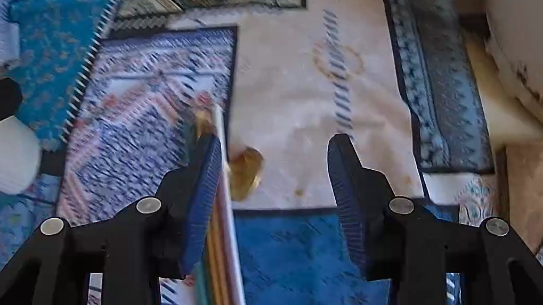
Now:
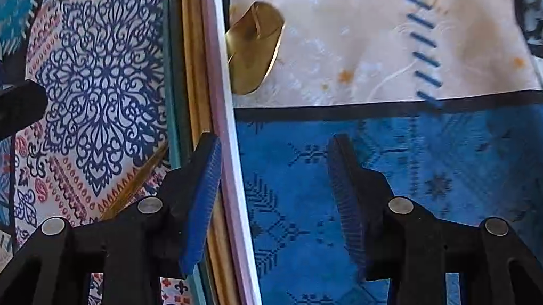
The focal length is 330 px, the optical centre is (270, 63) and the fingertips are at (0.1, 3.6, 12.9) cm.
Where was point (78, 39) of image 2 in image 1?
[115, 152]
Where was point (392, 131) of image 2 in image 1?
[327, 224]
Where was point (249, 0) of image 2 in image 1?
[241, 144]
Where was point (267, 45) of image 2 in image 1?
[251, 173]
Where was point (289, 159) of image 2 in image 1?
[264, 239]
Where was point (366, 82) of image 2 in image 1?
[311, 196]
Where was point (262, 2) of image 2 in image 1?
[250, 148]
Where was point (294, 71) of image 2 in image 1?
[268, 189]
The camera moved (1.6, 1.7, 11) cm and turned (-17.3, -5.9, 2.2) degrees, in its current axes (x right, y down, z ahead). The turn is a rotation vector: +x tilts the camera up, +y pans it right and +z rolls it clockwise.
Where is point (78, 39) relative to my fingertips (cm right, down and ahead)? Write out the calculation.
In image 1: (115, 152)
Lens distortion: large, but it has little effect on this depth
Corrected for the turn = (115, 152) rotated by (17.3, 5.9, -2.2) degrees = (161, 54)
Parallax in x = 161 - 78 = 83 px
Pixels from centre = 161 - 270 = -109 px
Depth = (focal length * move right - pixels from centre * move ahead) / parallax = (330 * 1.6 - (-109) * 11) / 83 = (528 - (-1199)) / 83 = 1727 / 83 = 20.8 cm
Right of the camera ≈ -13.8 cm
Down from the camera ≈ -1.7 cm
From the fingertips = (right, down, depth) - fingertips = (-13.8, -1.7, 20.8) - (0.1, 3.6, 12.9) = (-13.9, -5.3, 7.9) cm
Between the fingers? no
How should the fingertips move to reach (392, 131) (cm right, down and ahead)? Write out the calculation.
In image 1: (327, 224)
Lens distortion: large, but it has little effect on this depth
Corrected for the turn = (327, 224) rotated by (17.3, 5.9, -2.2) degrees = (360, 113)
Parallax in x = 360 - 392 = -32 px
Pixels from centre = 360 - 270 = 90 px
Depth = (focal length * move right - pixels from centre * move ahead) / parallax = (330 * 1.6 - 90 * 11) / (-32) = (528 - 990) / (-32) = -462 / (-32) = 14.4 cm
Right of the camera ≈ 5.7 cm
Down from the camera ≈ 3.2 cm
From the fingertips = (right, down, depth) - fingertips = (5.7, 3.2, 14.4) - (0.1, 3.6, 12.9) = (5.6, -0.4, 1.5) cm
Between the fingers? no
